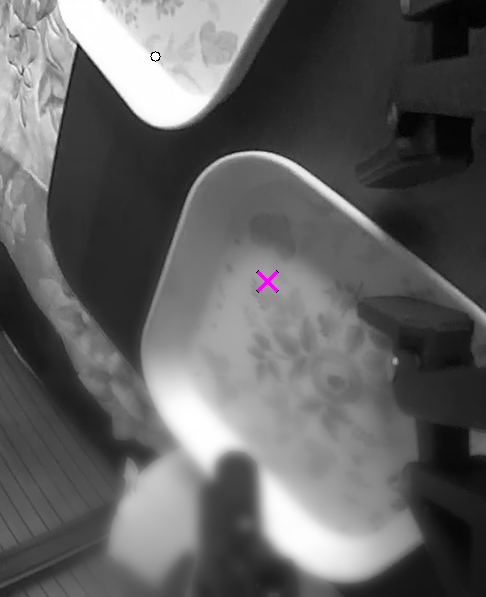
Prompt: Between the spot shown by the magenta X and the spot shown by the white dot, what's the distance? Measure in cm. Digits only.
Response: 11

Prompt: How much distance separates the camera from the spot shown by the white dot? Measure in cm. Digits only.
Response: 22

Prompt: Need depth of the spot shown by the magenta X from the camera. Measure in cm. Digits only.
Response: 21

